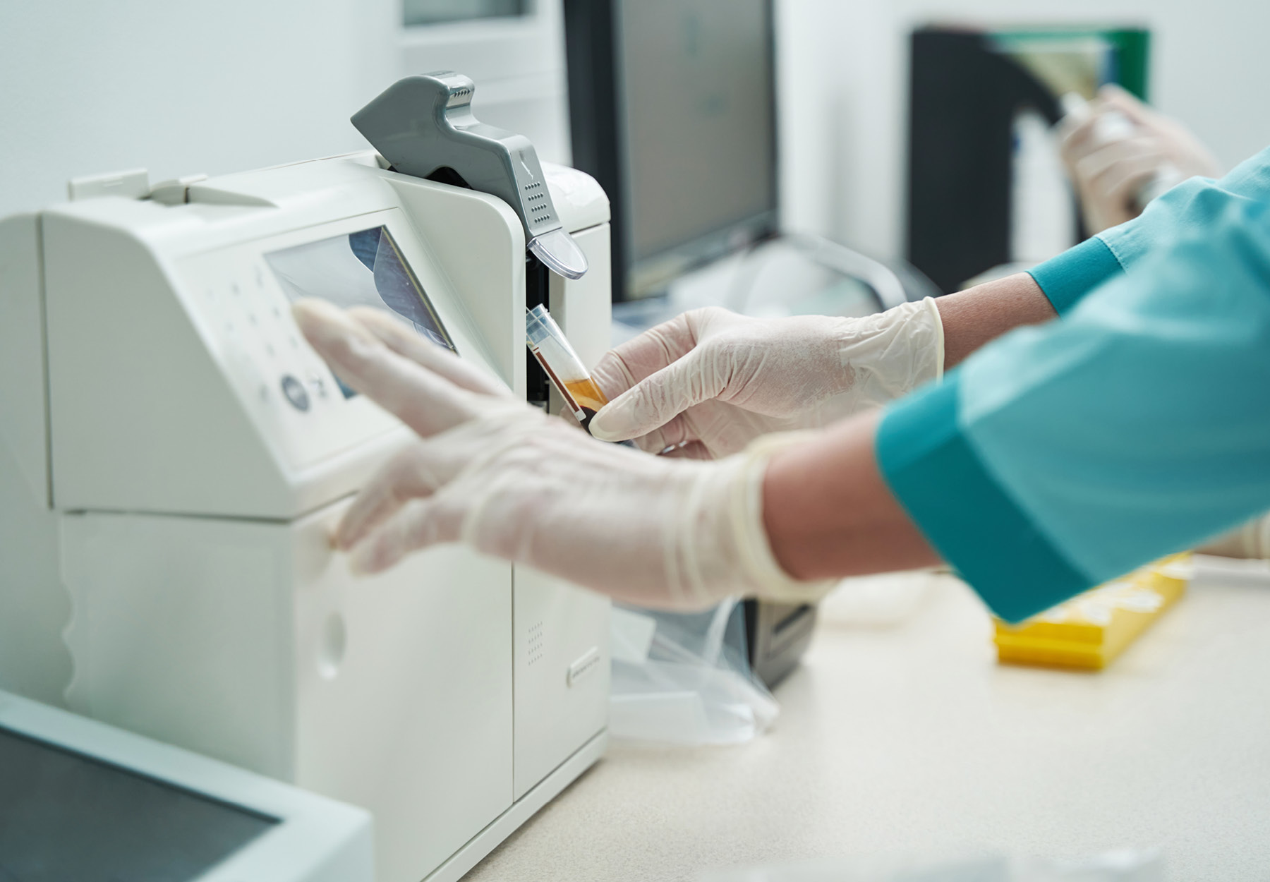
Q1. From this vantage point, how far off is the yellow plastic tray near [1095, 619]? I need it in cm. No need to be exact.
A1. 88

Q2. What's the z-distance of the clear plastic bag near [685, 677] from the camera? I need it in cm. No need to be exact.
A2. 81

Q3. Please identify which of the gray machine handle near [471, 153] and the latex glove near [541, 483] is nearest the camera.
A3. latex glove

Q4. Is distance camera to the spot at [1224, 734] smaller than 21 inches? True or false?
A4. False.

